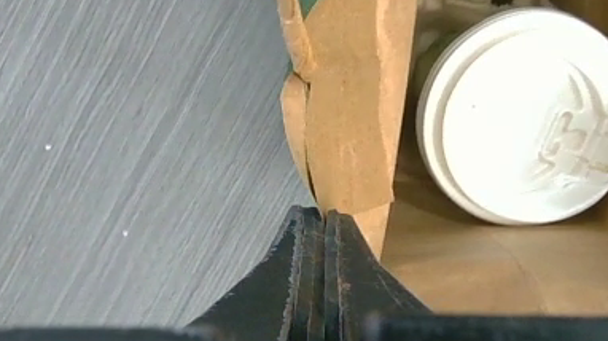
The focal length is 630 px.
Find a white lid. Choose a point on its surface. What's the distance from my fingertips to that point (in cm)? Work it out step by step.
Where the fingertips would meet: at (321, 218), depth ≈ 14.9 cm
White lid: at (530, 97), depth ≈ 25.8 cm
Ahead = object depth - fingertip depth = 25.8 - 14.9 = 10.9 cm
Right of the fingertips ≈ 8.4 cm
Down from the fingertips ≈ -3.6 cm
Straight-line distance = √(ahead² + right² + down²) = √(10.9² + 8.4² + (-3.6)²) = 14.2 cm
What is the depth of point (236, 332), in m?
0.076
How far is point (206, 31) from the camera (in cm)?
38.8
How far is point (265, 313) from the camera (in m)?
0.083
